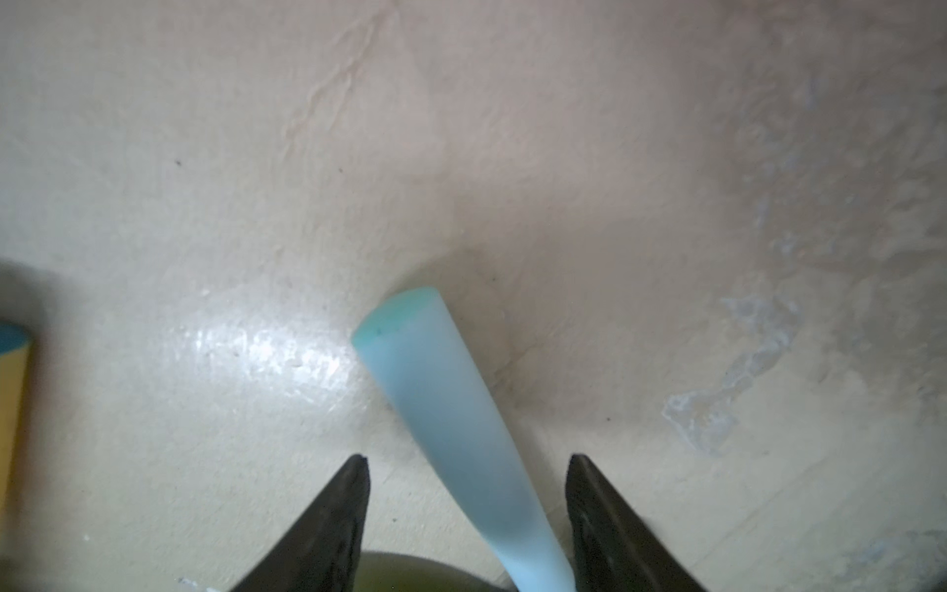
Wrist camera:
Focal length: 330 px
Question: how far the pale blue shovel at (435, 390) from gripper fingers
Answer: 3.0cm

